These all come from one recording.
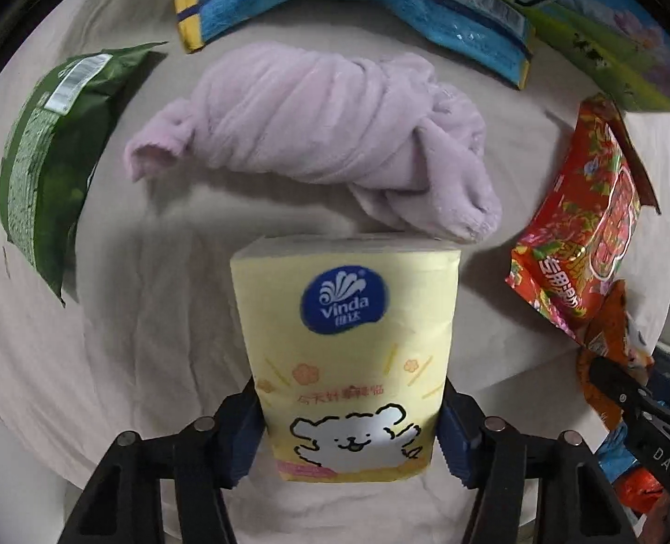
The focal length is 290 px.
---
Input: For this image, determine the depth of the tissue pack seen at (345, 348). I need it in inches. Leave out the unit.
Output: 2.9
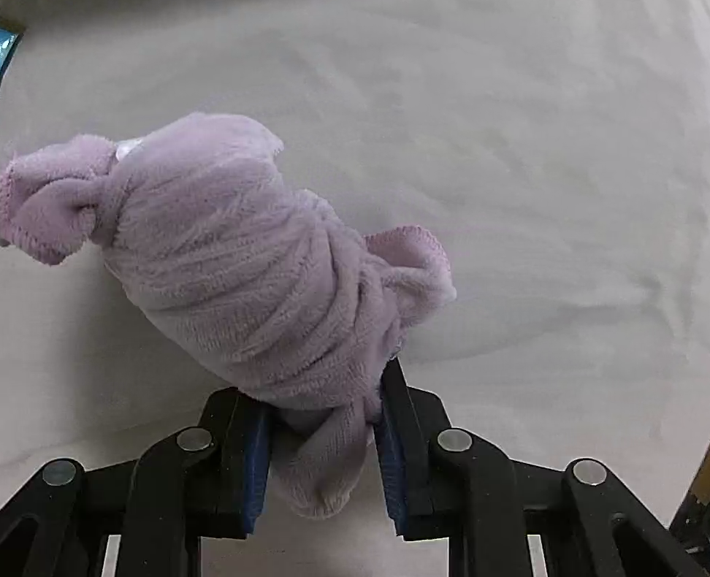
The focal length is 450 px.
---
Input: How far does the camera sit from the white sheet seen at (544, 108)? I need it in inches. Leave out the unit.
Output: 4.4
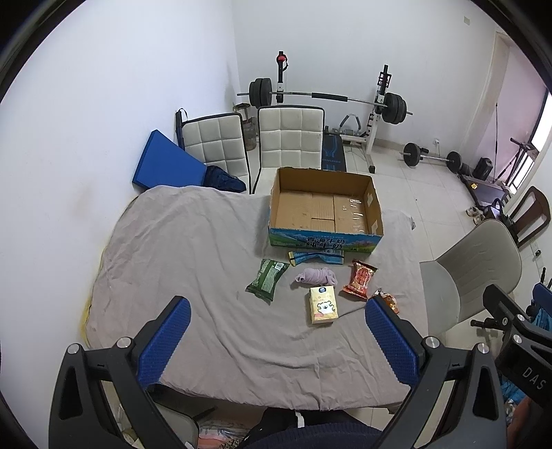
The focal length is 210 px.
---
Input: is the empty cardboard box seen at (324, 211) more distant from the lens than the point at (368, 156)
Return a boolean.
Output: false
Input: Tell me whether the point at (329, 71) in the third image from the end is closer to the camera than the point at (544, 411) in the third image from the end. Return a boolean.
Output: true
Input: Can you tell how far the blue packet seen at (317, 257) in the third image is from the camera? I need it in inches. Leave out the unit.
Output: 24.2
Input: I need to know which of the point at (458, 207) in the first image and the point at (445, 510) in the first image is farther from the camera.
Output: point at (445, 510) in the first image
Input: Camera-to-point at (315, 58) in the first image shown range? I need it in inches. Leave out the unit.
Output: 2.7
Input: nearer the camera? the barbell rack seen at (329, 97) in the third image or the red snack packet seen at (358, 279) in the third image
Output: red snack packet
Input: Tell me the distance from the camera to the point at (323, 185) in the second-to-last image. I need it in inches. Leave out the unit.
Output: 4.6
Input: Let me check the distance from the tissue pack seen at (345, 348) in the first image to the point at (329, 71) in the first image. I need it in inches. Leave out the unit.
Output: 3.1
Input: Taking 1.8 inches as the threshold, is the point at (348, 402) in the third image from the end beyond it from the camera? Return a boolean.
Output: true
